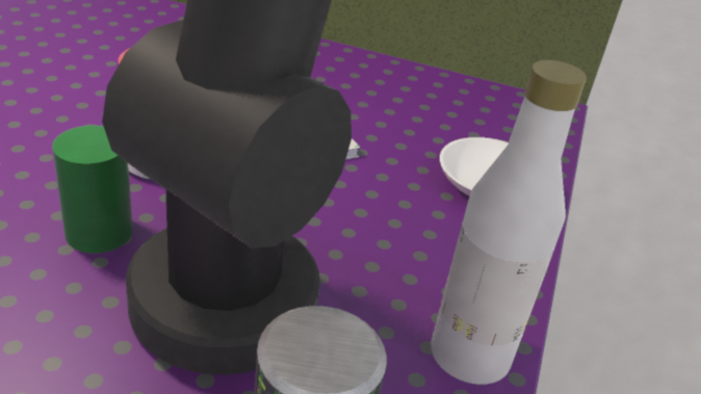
How far from the bottle at (x=509, y=234) is the cylinder at (x=93, y=190), in m? Answer in JSON.
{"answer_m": 0.311}
What's the length of the vector from point (x=96, y=218) to point (x=135, y=234), in m? Answer in JSON.
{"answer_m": 0.050}
Which has more distance from the camera: the cylinder at (x=93, y=190) or the bottle at (x=509, y=234)? Answer in JSON.
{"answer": "cylinder"}
Range to point (x=471, y=287), in m? Answer in JSON.
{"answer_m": 0.473}
does point (x=261, y=372) sit closer to the lens than point (x=166, y=143) does
Answer in JSON.
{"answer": true}
Guess how far point (x=318, y=177) is from the lens. Measure in m. Answer in JSON.
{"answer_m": 0.457}
how far away is point (x=96, y=218) from the camera in this shot
Measure in m. Answer in JSON.
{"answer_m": 0.556}
Depth of point (x=135, y=234) from the viewer, in m? Answer in JSON.
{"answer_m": 0.601}
